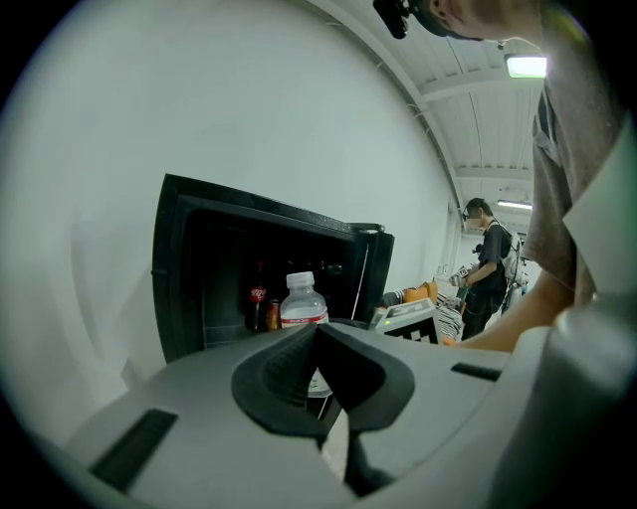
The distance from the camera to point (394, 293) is 51.3 in.
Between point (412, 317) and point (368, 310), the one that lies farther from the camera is point (368, 310).
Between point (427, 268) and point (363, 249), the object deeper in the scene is point (427, 268).
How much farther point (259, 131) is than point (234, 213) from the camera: 11.7 in.
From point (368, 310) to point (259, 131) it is 27.8 in.
